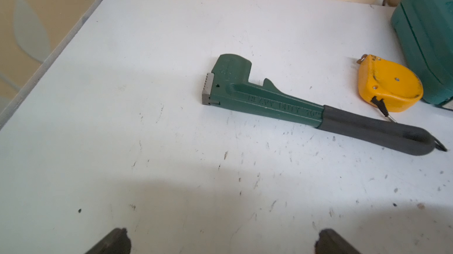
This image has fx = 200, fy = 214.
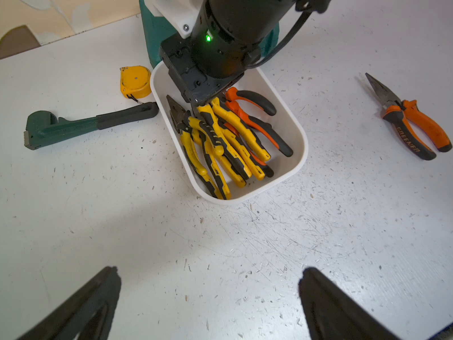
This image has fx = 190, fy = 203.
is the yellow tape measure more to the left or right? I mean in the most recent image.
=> Left.
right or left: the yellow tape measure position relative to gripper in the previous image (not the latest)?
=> Right.
